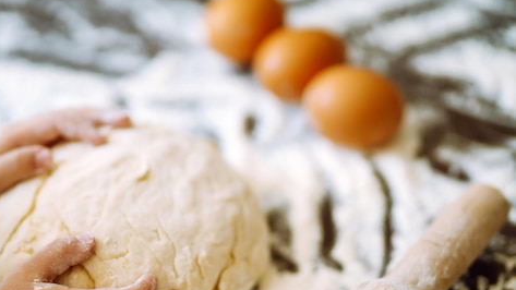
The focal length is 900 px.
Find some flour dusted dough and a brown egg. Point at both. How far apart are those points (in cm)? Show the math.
Flour dusted dough: at (138, 221), depth ≈ 43.9 cm
Brown egg: at (354, 106), depth ≈ 53.4 cm
Difference in the image plane ≈ 14.2 cm
Depth difference = 53.4 − 43.9 = 9.5 cm
Distance = √(difference in the image plane² + depth difference²) = √(14.2² + 9.5²) = 17.1 cm
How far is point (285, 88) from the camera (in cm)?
58.0
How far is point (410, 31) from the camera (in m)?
0.65
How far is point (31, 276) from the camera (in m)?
0.42
